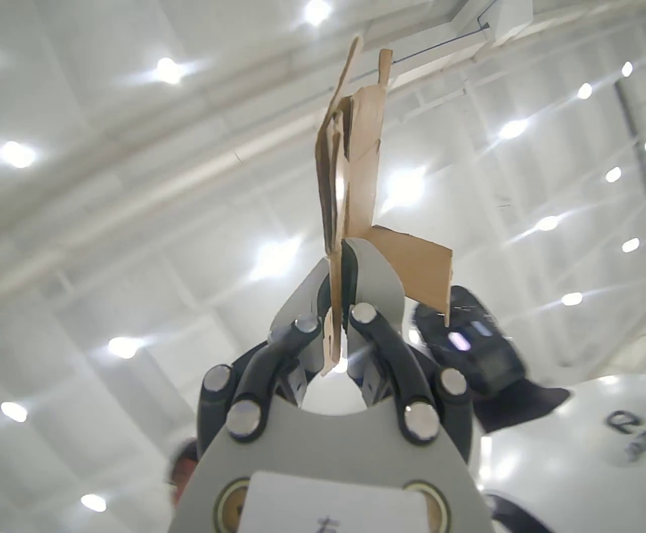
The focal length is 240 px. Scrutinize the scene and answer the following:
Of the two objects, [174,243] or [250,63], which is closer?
[250,63]

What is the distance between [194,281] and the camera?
3.486 meters

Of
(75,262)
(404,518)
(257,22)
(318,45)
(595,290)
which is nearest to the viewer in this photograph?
(404,518)

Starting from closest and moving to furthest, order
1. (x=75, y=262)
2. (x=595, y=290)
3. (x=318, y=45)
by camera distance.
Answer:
(x=318, y=45) < (x=75, y=262) < (x=595, y=290)

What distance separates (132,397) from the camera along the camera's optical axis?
3.301m

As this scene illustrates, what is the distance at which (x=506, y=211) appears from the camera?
3719 mm

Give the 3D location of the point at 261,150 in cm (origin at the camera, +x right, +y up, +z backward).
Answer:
(-89.5, 141.4, -321.0)

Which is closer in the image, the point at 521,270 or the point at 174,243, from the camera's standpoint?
the point at 174,243

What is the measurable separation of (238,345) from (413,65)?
4.587 m

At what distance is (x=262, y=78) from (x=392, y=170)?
2.162 m

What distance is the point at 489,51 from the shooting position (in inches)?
132.10

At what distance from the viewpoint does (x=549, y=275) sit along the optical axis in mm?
3832

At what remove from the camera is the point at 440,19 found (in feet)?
11.244

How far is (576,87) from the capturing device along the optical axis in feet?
11.450

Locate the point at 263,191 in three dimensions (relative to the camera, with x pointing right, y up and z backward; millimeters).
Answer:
(-906, 910, -3411)

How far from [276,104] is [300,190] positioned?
117.3 cm

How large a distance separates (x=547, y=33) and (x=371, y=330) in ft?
18.908

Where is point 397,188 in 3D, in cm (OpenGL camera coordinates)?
(104.1, 101.4, -365.9)

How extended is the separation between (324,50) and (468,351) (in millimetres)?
3950

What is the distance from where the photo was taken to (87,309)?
339.8 cm

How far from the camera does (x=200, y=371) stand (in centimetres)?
344.3

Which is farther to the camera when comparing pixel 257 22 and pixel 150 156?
pixel 150 156

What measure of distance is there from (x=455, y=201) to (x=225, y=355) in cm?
412.1
